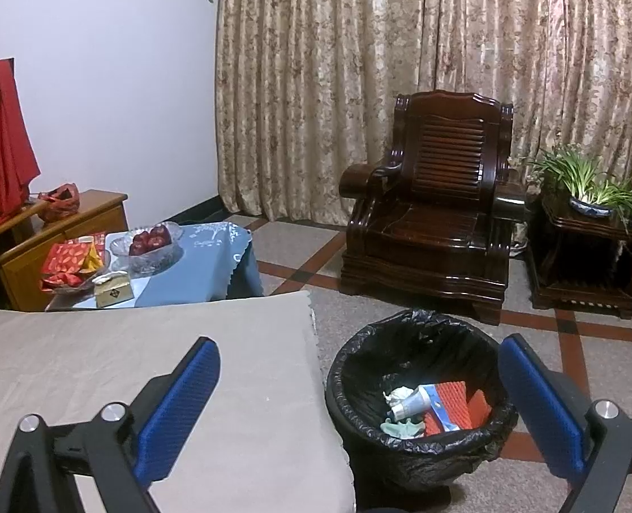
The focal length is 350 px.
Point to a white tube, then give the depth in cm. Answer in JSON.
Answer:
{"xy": [411, 405], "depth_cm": 59.5}

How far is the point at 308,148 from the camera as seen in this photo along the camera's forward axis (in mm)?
2491

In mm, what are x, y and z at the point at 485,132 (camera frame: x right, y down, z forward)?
(951, -706, 1712)

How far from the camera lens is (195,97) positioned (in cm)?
246.9

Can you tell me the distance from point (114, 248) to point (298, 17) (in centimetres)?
205.9

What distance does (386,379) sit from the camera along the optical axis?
72.8 cm

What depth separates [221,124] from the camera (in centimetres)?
272.6

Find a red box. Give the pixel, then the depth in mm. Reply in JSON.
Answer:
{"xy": [458, 405], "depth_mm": 602}

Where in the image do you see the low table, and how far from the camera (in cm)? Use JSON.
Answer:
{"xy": [104, 374], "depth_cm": 63.4}

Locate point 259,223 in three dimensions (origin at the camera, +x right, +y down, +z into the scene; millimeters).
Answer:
(-458, -264, 2772)

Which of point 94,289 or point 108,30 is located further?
point 108,30

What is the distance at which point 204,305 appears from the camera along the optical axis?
2.854 feet

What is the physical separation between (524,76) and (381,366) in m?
1.90

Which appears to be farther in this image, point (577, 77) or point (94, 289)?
point (577, 77)

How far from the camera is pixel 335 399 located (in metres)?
0.55

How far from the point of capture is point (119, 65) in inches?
69.01

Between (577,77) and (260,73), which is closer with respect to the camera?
(577,77)

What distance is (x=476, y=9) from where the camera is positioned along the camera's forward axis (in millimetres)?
1533

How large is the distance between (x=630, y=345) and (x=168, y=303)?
1.90m

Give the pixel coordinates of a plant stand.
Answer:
[594,238]

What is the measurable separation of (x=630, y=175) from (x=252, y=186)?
9.217 ft

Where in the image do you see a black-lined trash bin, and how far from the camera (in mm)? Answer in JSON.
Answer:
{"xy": [359, 379], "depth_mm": 653}
